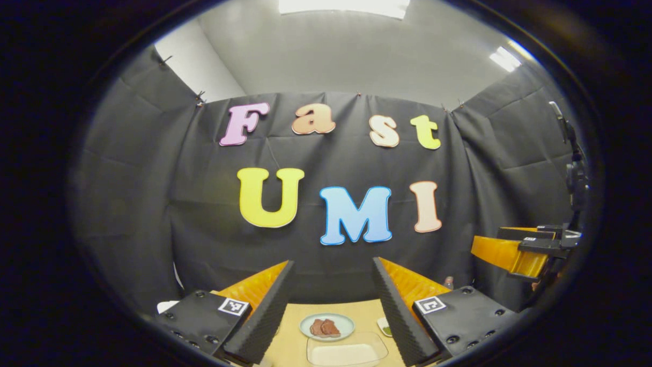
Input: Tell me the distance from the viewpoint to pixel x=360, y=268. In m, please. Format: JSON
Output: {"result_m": 0.78}
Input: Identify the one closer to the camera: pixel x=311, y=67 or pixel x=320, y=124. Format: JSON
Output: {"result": "pixel x=320, y=124"}
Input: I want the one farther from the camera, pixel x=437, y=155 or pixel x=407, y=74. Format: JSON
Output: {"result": "pixel x=407, y=74"}
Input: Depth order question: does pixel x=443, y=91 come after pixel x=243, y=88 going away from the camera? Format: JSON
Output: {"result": false}
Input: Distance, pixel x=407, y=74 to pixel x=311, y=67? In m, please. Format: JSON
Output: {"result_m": 1.37}
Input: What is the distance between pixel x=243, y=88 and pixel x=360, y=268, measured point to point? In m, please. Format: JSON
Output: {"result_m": 3.21}
